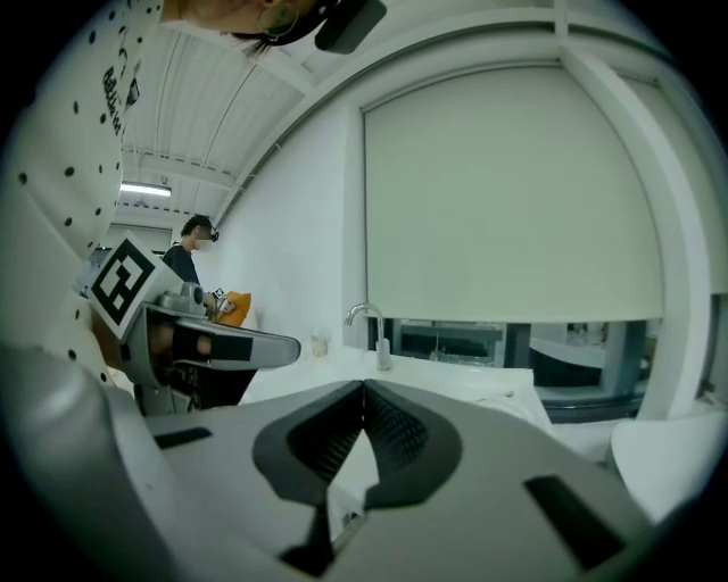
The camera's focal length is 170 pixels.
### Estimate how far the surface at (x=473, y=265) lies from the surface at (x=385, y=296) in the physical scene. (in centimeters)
I'd say 44.8 cm.

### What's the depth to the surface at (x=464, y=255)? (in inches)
Approximately 26.4 in.

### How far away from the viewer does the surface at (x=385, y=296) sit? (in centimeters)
Roughly 89.3 cm.

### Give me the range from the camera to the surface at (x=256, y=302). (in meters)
Close to 1.446 m.

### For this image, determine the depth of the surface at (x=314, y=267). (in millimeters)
948 mm or so.

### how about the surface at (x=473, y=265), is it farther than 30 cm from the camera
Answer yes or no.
Yes

